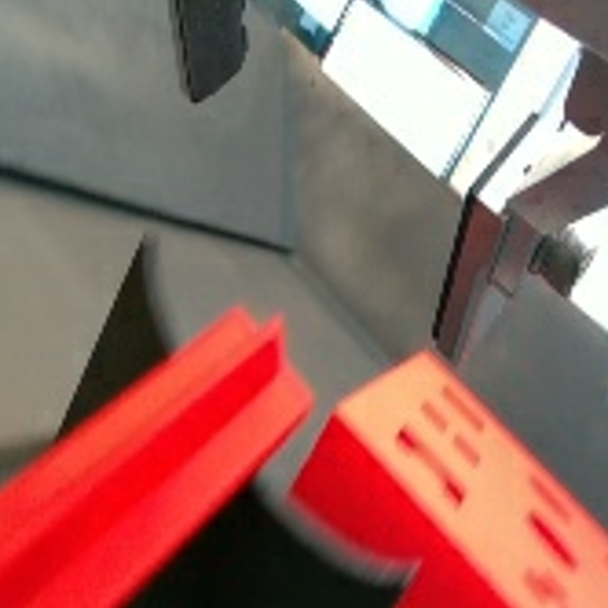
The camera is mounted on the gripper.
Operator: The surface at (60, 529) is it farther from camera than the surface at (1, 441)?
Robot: Nope
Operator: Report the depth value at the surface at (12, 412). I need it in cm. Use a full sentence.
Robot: From the lens, the surface at (12, 412) is about 21.5 cm away.
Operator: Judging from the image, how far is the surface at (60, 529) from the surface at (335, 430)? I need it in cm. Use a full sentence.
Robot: Measured point to point, the surface at (60, 529) and the surface at (335, 430) are 16.5 cm apart.
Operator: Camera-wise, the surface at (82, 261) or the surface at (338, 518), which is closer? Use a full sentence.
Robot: Comparing the surface at (82, 261) and the surface at (338, 518), the smaller distance from the camera belongs to the surface at (338, 518).
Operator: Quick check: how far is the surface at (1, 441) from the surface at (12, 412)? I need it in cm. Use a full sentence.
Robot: The Euclidean distance from the surface at (1, 441) to the surface at (12, 412) measures 1.4 cm.
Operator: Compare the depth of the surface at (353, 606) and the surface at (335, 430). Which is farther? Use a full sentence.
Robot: Comparing how far the surface at (353, 606) and the surface at (335, 430) are from the camera, the farther is the surface at (335, 430).
